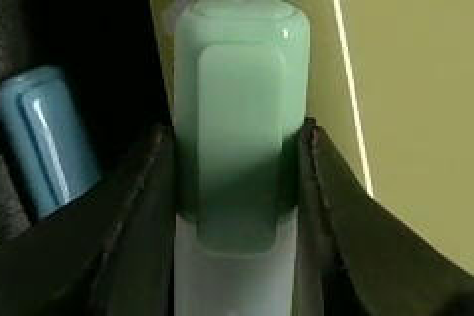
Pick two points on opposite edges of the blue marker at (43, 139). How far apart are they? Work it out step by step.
Actual span ≈ 2.5 cm
Opposite edges: (4, 155), (83, 125)
Apparent span = √((83 − 4)² + (155 − 125)²) = 85 px
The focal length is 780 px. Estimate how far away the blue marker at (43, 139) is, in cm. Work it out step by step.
Depth = focal length × actual span ÷ apparent span = 780 × 2.5 ÷ 85 = 22.9 cm
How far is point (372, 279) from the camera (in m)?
0.078
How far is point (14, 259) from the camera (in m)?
0.084
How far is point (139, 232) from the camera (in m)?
0.099
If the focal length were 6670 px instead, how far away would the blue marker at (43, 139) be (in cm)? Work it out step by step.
Depth = focal length × actual span ÷ apparent span = 6670 × 2.5 ÷ 85 = 196.2 cm
